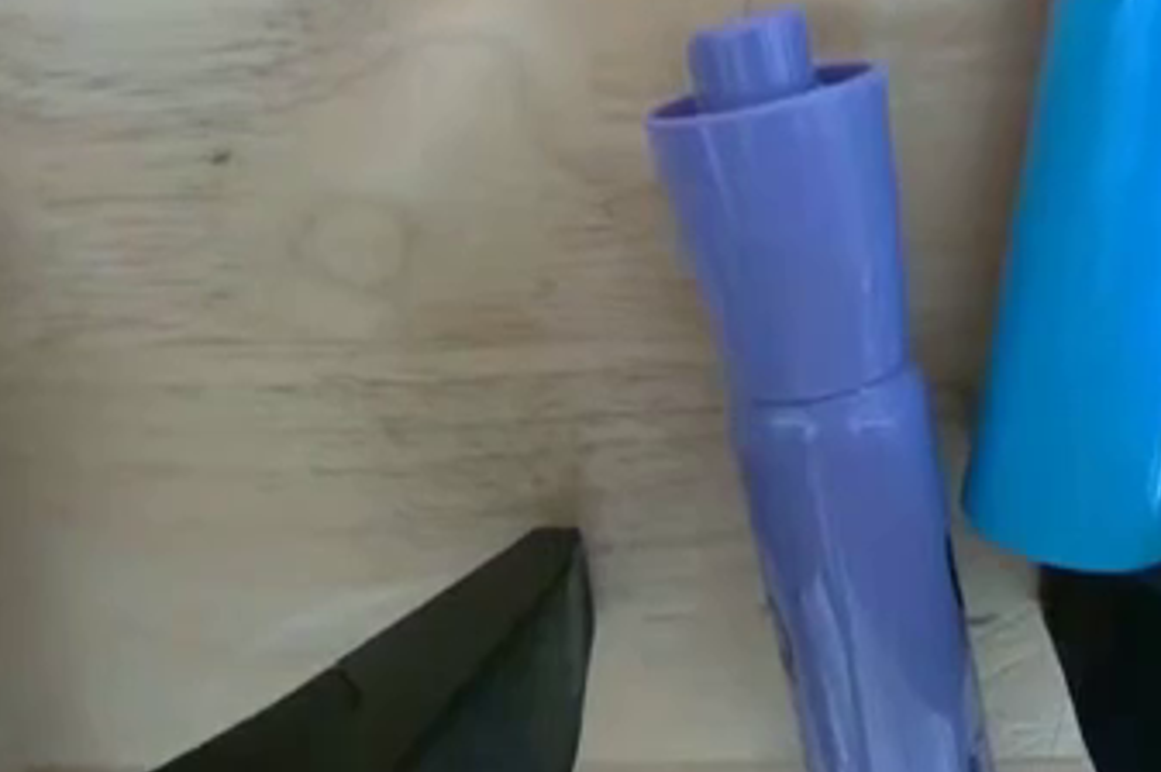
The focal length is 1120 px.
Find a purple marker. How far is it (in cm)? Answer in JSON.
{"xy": [825, 473], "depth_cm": 8.0}
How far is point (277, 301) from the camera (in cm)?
9.0
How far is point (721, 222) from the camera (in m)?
0.076
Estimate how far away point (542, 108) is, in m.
0.084
